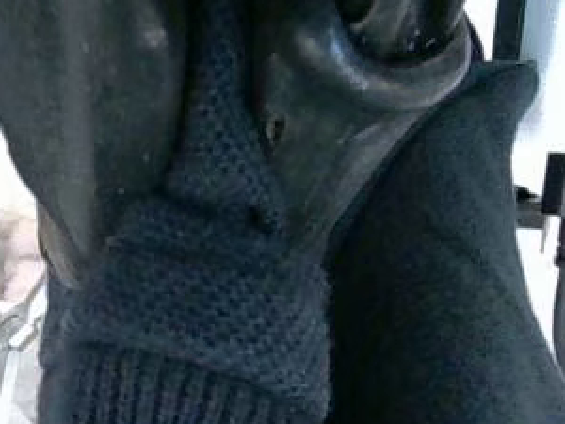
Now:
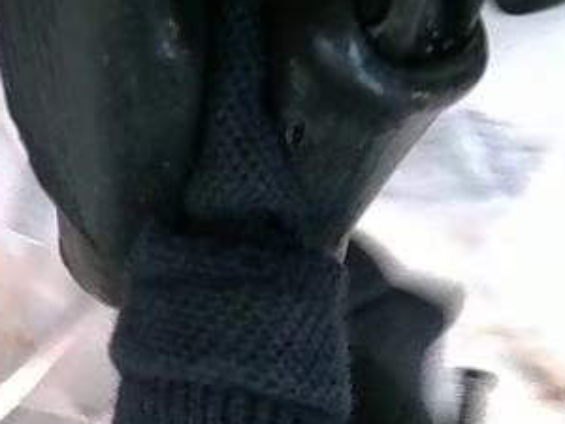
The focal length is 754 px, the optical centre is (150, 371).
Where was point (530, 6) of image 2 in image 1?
out of view
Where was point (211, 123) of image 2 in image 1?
on the gripper
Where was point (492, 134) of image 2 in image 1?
out of view
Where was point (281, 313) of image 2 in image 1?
on the gripper
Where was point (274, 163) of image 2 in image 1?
on the gripper
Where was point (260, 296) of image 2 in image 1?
on the gripper
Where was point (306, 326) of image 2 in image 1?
on the gripper
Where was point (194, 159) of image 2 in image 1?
on the gripper
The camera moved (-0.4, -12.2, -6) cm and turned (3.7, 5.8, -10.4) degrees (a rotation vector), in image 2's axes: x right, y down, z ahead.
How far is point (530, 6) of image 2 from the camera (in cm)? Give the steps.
Match in image 1: out of view, so can't triangulate
Estimated depth ≈ 74.9 cm
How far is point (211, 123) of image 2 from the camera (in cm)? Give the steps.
Match in image 1: it moves with the camera, so can't triangulate
Estimated depth ≈ 5.9 cm
